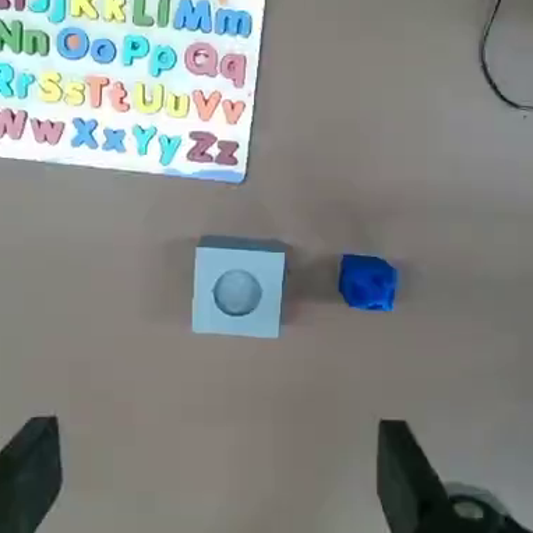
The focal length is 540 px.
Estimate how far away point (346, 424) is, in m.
0.662
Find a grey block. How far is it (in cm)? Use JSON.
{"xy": [239, 286], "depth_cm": 56.2}
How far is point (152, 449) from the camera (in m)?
0.667
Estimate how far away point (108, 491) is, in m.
0.677
